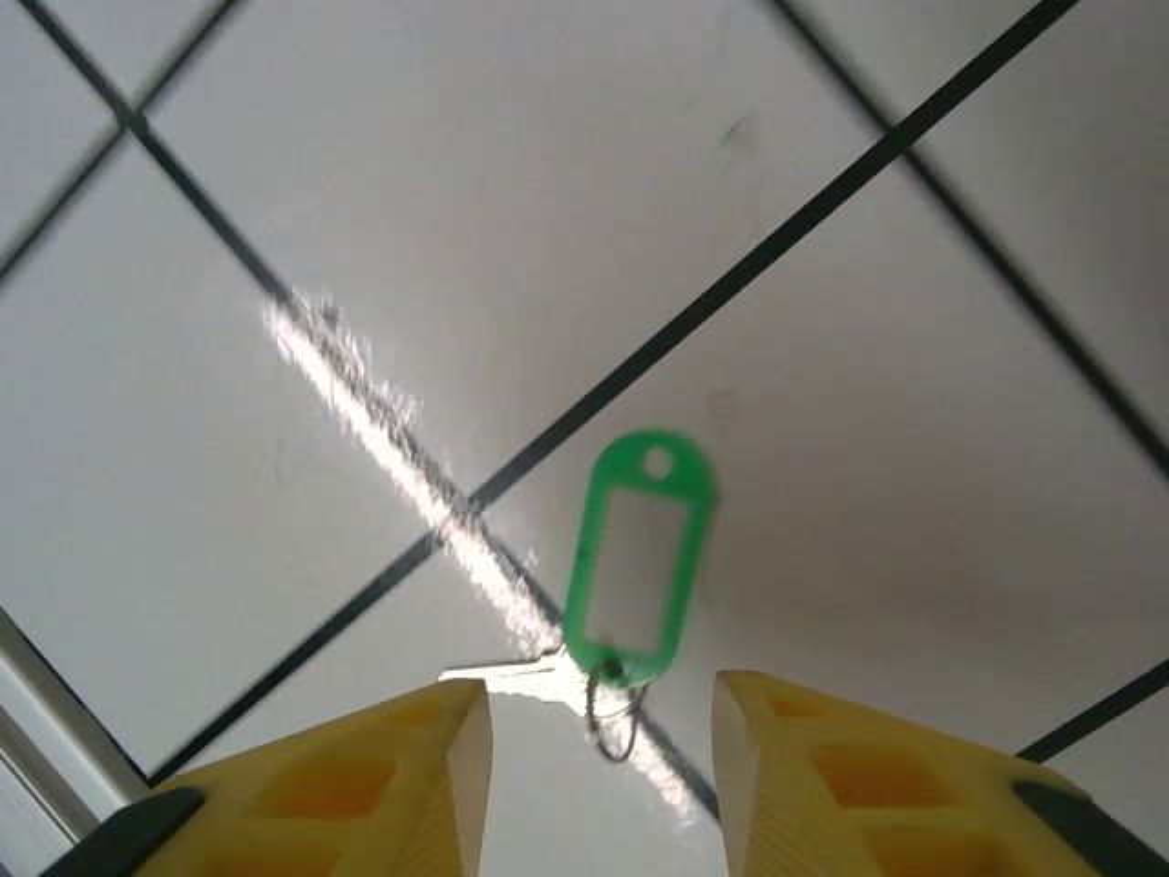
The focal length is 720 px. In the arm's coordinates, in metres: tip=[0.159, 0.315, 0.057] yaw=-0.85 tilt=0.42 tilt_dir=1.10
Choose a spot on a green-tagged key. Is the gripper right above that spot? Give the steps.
Green-tagged key: at (634, 567)
Where the gripper would land: (635, 612)
Gap right in the picture ≈ 0.000 m
Gap up in the picture ≈ 0.009 m
Picture right, in the arm's axes = (cos(yaw), sin(yaw)) = (cos(-0.85), sin(-0.85)) = (0.660, -0.751)
Picture up, in the arm's axes = (-sin(yaw), cos(yaw)) = (0.751, 0.660)
Move = gap right * picture right + gap up * picture up = 0.000 * (0.660, -0.751) + 0.009 * (0.751, 0.660) = (0.007, 0.006) m
New position = tip + move = (0.159, 0.315) + (0.007, 0.006) = (0.166, 0.321) m
Length of the move = sqrt(0.007^2 + 0.006^2) = 0.009 m
Lined up (within 0.02 m)? 0.009 < 0.02, so yes
